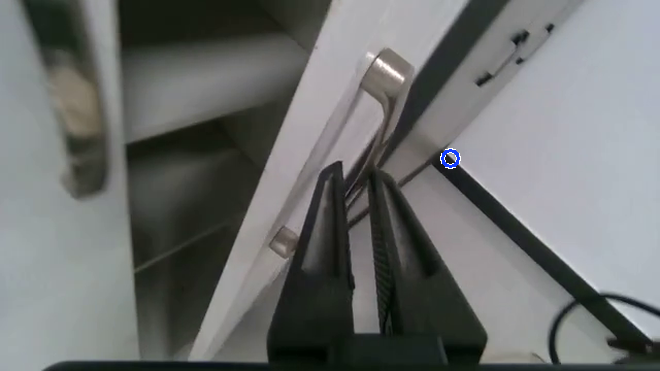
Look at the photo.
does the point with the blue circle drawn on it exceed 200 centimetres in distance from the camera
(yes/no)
No.

